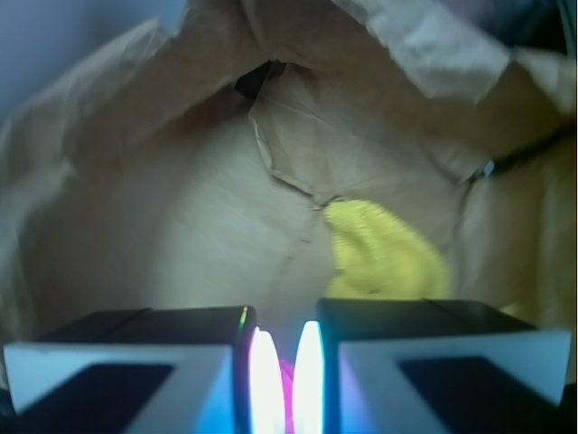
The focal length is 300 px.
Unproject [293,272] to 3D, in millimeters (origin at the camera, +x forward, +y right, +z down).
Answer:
(177, 11, 30)

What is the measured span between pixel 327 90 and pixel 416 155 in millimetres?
72

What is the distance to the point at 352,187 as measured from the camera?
18.9 cm

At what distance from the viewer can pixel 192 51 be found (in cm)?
11.4

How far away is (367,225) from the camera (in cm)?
15.7

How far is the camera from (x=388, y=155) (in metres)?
0.195

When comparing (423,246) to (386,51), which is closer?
(386,51)

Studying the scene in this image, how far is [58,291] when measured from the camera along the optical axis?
135 mm

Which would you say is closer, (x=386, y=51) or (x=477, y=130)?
(x=386, y=51)

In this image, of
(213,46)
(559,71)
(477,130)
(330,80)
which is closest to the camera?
(559,71)

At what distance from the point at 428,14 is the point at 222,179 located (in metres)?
0.131

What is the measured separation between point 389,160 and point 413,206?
34 millimetres

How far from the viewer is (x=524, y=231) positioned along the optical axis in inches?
5.56

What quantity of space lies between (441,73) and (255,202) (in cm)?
11.6

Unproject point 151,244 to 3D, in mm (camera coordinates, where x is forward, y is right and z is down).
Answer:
(169, -71, 13)

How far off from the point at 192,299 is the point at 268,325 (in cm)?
4.6

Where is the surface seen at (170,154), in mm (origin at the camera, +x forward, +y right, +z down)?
(175, -62, -40)

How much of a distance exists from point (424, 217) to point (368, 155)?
0.053 meters

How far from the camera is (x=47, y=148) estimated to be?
9.0cm

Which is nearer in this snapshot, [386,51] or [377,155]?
[386,51]

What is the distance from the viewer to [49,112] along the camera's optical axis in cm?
8.5

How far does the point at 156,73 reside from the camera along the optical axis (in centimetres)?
11.2

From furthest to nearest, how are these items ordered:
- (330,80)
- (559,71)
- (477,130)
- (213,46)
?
(330,80)
(477,130)
(213,46)
(559,71)
